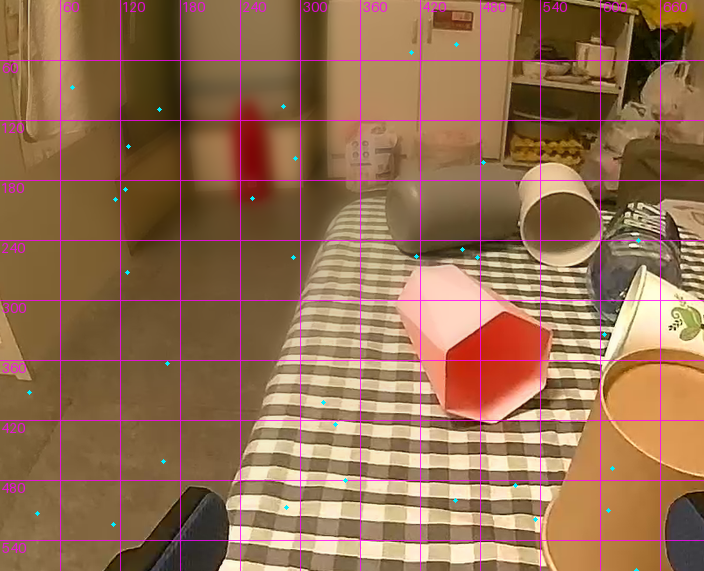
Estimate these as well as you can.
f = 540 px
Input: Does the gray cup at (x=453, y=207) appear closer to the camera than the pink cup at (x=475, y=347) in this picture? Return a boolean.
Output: false
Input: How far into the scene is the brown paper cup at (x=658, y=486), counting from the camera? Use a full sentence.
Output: Measured from the camera, the brown paper cup at (x=658, y=486) is 14.4 centimeters away.
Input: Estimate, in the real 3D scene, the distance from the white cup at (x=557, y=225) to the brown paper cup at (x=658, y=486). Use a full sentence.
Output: The real-world distance between the white cup at (x=557, y=225) and the brown paper cup at (x=658, y=486) is approximately 34.5 centimeters.
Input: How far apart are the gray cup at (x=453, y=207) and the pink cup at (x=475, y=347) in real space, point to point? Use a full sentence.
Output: The straight-line distance between the gray cup at (x=453, y=207) and the pink cup at (x=475, y=347) is 20.1 centimeters.
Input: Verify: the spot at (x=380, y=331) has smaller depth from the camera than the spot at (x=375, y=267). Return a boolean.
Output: true
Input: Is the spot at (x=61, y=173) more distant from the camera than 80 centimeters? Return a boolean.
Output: true
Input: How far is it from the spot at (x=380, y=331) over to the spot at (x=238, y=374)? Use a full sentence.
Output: Taking depth into account, the spot at (x=380, y=331) and the spot at (x=238, y=374) are 83.9 centimeters apart.
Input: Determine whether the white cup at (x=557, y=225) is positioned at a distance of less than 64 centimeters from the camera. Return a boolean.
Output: true
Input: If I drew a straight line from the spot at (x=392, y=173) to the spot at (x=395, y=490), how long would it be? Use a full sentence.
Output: The spot at (x=392, y=173) and the spot at (x=395, y=490) sit about 192.0 centimeters from each other.
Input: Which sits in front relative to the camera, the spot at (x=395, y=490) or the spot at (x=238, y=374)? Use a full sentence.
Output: The spot at (x=395, y=490) and the spot at (x=238, y=374) differ in depth, and the closer of them is the spot at (x=395, y=490).
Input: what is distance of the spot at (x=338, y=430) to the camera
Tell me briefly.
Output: The depth at the spot at (x=338, y=430) is 28.2 centimeters.
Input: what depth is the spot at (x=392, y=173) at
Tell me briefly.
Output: The depth of the spot at (x=392, y=173) is 208.2 centimeters.
